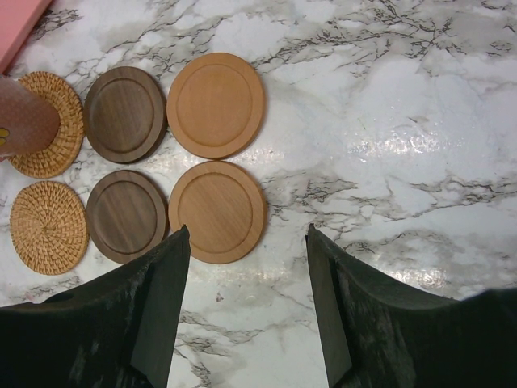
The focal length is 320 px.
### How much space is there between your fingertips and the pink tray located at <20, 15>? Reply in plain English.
Around 35.4 cm to the pink tray located at <20, 15>.

